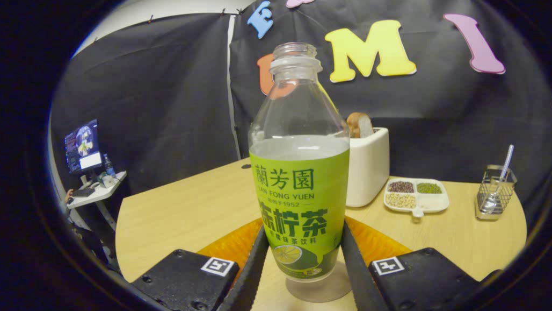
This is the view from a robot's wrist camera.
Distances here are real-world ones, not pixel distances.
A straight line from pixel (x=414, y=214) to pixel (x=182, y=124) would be 122.5 centimetres long.
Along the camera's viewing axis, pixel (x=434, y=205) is 21.9 centimetres out.
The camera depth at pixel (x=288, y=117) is 8.6 centimetres.
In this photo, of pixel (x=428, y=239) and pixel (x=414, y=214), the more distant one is pixel (x=414, y=214).
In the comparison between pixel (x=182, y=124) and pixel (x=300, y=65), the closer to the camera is pixel (x=300, y=65).
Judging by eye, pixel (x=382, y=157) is 35.8 centimetres from the camera.
